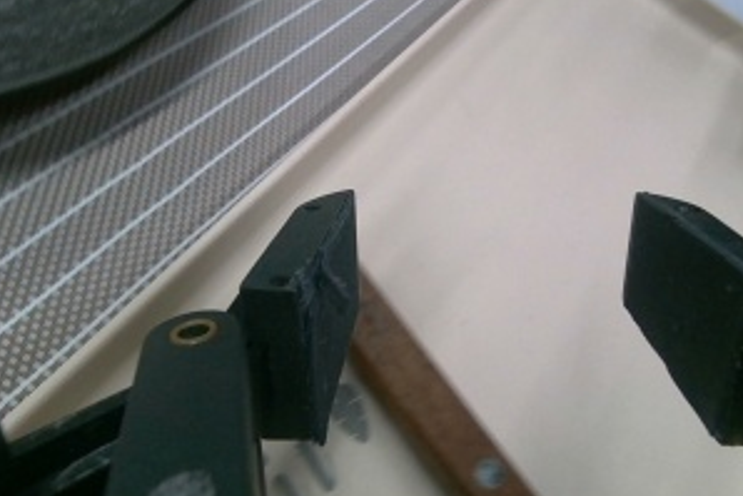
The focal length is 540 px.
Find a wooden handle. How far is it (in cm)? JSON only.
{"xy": [435, 434], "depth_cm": 12.1}
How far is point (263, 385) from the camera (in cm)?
7.3
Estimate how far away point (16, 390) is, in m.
0.113
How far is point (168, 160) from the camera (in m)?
0.149
